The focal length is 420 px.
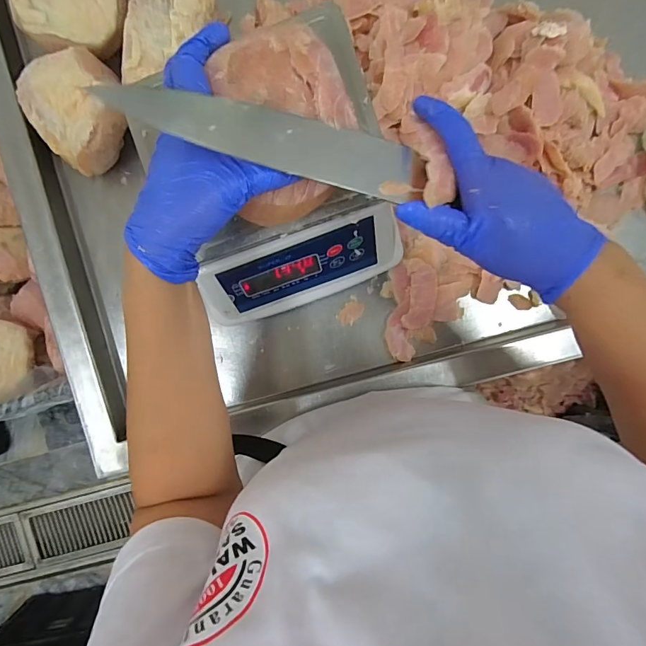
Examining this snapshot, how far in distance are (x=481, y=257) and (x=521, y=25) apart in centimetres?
34.9

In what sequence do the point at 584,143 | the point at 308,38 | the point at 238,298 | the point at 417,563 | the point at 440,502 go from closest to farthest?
1. the point at 417,563
2. the point at 440,502
3. the point at 308,38
4. the point at 238,298
5. the point at 584,143

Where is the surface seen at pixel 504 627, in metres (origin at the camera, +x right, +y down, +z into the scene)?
(0.068, 0.116, 0.162)

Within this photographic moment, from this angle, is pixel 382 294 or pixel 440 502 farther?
pixel 382 294

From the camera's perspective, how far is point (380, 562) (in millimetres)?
199

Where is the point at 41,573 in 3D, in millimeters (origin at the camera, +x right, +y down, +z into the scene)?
(-988, 878, 1338)

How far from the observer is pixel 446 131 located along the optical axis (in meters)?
0.315

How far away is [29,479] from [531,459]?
166.0 centimetres

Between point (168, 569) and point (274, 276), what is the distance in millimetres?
288

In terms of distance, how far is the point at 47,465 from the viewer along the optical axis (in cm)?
129.1

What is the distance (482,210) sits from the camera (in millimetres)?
295

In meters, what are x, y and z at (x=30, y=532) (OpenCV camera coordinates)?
(-1.013, 0.726, 1.323)

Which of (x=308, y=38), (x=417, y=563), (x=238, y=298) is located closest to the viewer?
(x=417, y=563)

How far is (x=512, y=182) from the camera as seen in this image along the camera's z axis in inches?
11.98

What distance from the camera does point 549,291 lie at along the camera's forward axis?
0.304 meters

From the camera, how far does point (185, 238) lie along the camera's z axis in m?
0.256

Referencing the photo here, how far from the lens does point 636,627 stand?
6.39 inches

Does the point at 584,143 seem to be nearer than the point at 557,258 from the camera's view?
No

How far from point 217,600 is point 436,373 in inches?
13.37

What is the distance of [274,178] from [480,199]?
141 millimetres

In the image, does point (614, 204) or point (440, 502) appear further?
point (614, 204)

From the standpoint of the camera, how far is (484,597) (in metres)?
0.173

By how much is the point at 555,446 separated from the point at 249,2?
1.922ft
